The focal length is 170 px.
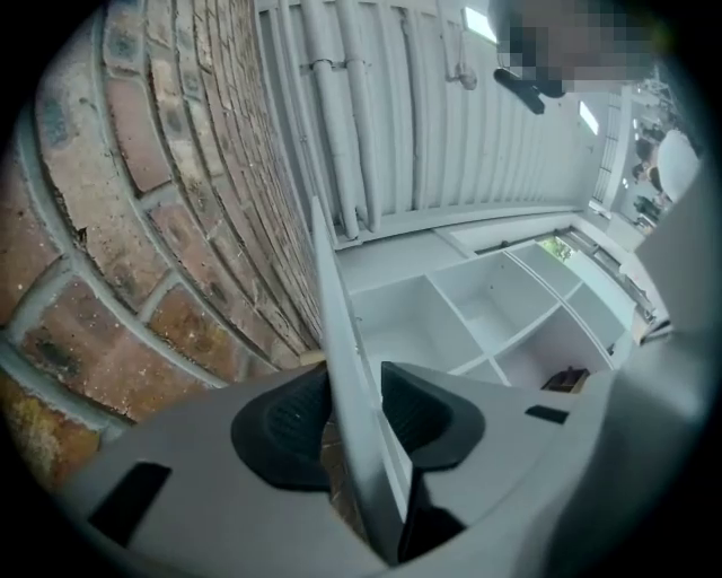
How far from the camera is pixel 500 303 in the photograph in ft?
2.137

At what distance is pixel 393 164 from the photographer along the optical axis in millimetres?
1152

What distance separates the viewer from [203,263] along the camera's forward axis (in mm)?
133

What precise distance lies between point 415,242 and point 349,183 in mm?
735

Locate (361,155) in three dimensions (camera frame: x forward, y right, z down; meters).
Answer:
(0.756, 0.012, -0.667)

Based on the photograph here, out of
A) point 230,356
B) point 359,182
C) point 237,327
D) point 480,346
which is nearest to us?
point 230,356

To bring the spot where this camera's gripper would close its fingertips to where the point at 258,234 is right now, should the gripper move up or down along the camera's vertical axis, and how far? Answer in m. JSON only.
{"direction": "up", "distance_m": 0.148}

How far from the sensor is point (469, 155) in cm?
117.7

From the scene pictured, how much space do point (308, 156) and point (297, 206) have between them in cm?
25.9

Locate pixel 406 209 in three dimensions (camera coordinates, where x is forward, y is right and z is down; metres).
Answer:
(1.450, 0.432, -0.684)

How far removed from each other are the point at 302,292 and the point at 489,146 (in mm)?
2077

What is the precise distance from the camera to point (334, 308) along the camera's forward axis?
0.360ft

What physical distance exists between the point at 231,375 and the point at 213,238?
14.9 cm

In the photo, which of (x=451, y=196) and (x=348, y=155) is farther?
(x=451, y=196)

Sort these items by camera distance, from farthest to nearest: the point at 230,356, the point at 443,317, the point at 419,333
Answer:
the point at 419,333 > the point at 443,317 > the point at 230,356

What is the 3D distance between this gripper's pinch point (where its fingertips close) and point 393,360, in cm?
52.2

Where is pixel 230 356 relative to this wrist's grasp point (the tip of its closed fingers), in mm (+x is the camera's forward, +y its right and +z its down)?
(31, -138, 20)

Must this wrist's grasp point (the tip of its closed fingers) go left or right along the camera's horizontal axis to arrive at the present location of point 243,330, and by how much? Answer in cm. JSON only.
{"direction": "left", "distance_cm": 14.7}

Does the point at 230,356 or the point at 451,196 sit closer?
the point at 230,356

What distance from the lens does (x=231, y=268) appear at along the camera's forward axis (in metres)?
0.184

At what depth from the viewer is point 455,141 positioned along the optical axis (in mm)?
1081

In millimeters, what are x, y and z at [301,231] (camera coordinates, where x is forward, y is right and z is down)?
(811, -289, -263)

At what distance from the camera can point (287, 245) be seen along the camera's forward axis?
1.565 ft

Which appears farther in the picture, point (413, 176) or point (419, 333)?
point (413, 176)

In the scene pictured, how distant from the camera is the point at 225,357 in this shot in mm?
133

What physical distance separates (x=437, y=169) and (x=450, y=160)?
0.531 ft

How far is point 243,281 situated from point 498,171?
2343 mm
